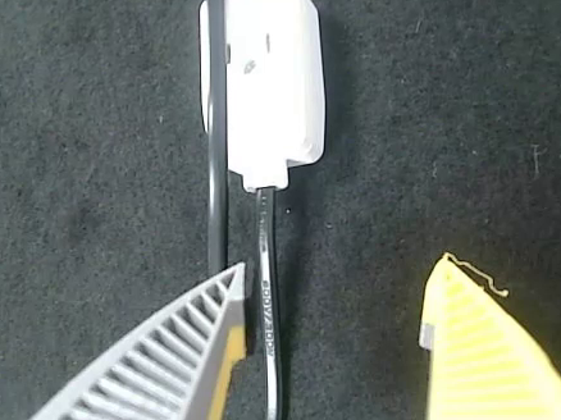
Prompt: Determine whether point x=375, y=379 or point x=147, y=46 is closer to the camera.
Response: point x=375, y=379

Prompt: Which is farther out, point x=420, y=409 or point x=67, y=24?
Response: point x=67, y=24

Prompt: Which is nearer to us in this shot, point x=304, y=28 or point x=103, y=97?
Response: point x=304, y=28

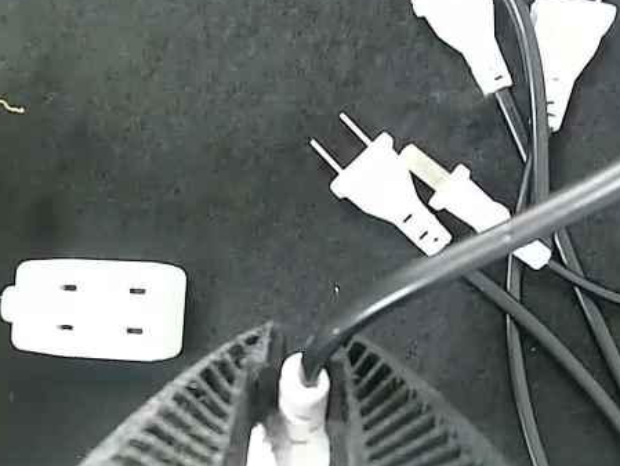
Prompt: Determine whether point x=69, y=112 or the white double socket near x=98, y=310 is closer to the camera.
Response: white double socket near x=98, y=310

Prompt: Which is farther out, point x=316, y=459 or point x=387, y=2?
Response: point x=387, y=2

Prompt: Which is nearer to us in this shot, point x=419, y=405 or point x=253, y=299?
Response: point x=419, y=405

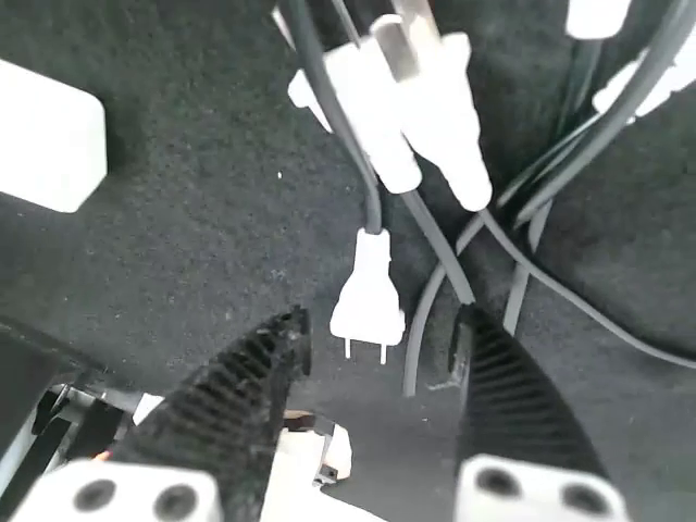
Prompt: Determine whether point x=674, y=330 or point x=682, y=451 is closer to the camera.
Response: point x=674, y=330

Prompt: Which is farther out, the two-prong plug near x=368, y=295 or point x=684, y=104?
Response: two-prong plug near x=368, y=295

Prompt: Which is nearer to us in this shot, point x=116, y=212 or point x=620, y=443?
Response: point x=116, y=212

